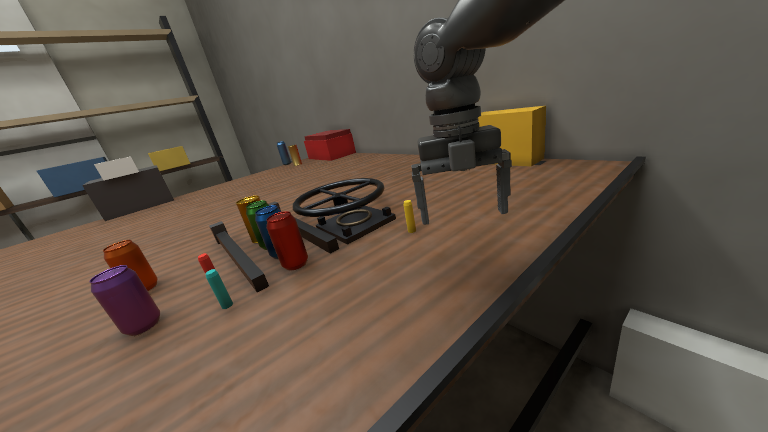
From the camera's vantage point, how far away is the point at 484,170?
1.002 meters

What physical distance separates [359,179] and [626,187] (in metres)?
0.828

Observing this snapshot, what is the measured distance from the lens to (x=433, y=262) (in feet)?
1.746

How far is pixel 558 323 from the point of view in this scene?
3.986 ft

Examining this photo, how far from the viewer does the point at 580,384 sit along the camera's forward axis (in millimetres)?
1107

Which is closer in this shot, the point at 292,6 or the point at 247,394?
the point at 247,394

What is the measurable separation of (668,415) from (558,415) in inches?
12.72

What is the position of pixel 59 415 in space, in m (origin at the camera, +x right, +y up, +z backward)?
(-0.429, -0.264, -0.369)

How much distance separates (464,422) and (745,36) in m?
1.341

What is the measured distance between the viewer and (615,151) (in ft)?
2.751

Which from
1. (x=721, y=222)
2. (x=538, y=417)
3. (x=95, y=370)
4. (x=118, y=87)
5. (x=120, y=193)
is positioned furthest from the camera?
(x=118, y=87)

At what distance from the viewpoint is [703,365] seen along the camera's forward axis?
79.4 cm

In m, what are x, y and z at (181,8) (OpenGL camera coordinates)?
(-2.540, 2.602, -3.499)

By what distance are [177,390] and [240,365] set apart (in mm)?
80

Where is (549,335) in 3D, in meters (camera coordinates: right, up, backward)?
(0.756, -0.546, -1.275)

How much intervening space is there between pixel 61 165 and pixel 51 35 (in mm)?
1214

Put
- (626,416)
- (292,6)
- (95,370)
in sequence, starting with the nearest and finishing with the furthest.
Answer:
(95,370)
(626,416)
(292,6)

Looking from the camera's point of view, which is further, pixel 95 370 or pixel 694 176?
pixel 694 176

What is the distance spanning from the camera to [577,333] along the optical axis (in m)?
1.068

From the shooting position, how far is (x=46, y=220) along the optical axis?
3.071 meters

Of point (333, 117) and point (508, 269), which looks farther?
point (333, 117)

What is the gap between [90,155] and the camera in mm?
3190

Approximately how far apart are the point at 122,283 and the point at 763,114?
1329 mm
